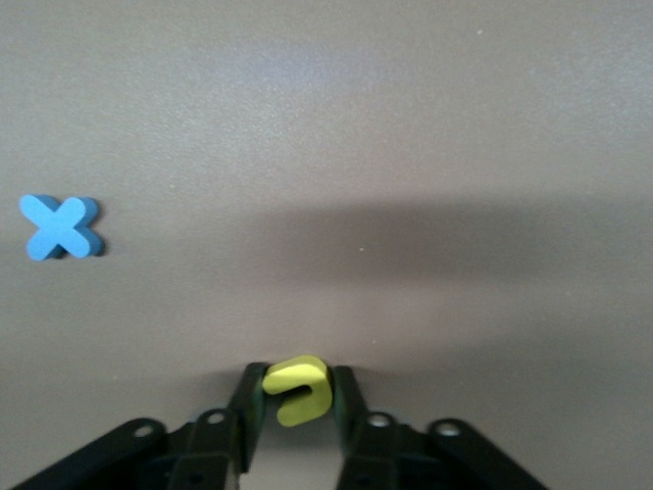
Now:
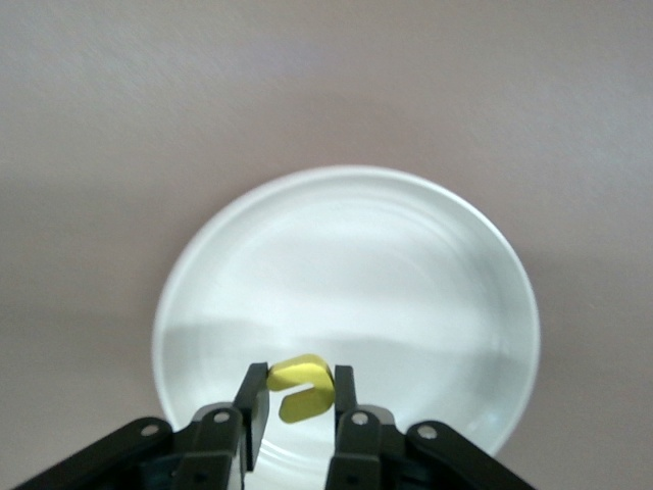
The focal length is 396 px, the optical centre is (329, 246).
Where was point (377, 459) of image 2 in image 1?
on the gripper
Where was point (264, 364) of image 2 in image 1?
on the gripper
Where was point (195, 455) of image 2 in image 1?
on the gripper
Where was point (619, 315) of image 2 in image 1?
out of view
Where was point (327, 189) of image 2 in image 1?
out of view
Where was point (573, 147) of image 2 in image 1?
out of view
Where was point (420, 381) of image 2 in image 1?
out of view
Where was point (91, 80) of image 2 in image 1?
out of view
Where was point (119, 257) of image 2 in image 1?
out of view
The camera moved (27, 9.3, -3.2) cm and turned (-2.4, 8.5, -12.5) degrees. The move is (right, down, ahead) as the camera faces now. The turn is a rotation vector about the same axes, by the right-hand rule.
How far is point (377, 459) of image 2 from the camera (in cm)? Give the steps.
In image 1: it moves with the camera, so can't triangulate
Depth ≈ 9.3 cm
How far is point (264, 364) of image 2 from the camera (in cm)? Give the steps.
In image 1: it moves with the camera, so can't triangulate
Depth ≈ 15.8 cm
